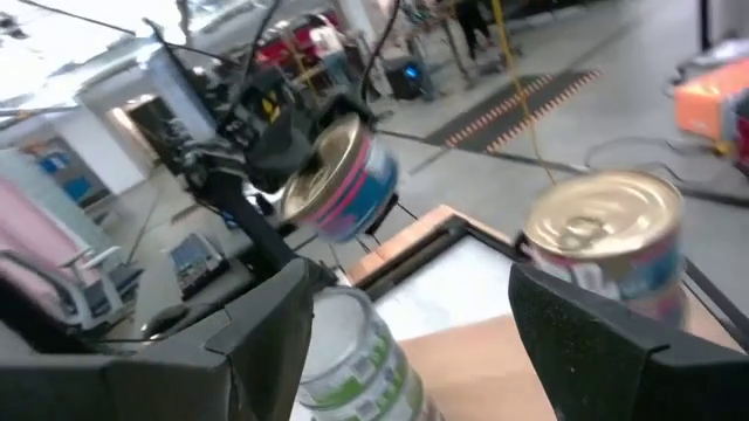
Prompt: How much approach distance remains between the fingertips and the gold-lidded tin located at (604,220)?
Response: Around 10.7 centimeters to go.

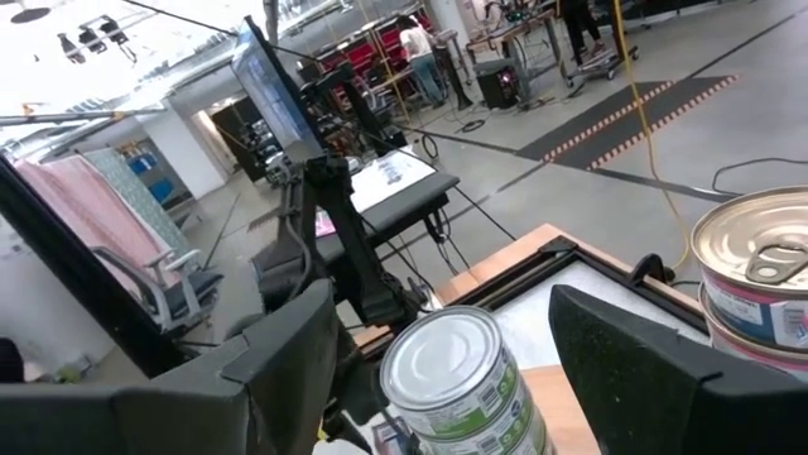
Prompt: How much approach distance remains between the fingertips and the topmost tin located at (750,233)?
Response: Around 10.2 centimeters to go.

